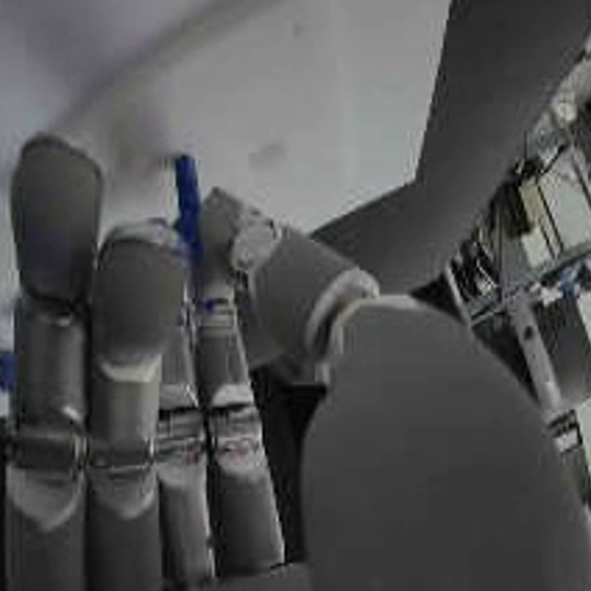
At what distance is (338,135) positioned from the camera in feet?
0.555

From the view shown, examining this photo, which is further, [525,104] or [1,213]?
[525,104]

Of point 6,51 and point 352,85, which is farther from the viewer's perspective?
point 352,85

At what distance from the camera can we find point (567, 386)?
1.177 meters

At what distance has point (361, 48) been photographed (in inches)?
5.05

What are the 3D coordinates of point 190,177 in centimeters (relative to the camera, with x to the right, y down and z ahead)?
(-3.6, -3.3, 12.6)

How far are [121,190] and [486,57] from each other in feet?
0.573

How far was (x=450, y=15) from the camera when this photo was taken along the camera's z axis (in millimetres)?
133

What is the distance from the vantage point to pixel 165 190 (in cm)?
14.7

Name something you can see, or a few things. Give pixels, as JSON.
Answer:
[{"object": "slim blue pin", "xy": [185, 202]}]

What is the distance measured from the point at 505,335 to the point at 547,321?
17.3cm

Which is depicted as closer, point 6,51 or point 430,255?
point 6,51

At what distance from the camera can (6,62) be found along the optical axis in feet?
0.237

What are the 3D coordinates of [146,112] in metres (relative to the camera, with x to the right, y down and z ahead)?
(-0.046, -0.047, 0.109)

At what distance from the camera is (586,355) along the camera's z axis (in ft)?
3.759

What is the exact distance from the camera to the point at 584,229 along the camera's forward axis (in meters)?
2.821

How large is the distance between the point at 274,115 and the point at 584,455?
159.73 inches

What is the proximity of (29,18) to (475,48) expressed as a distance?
175 mm
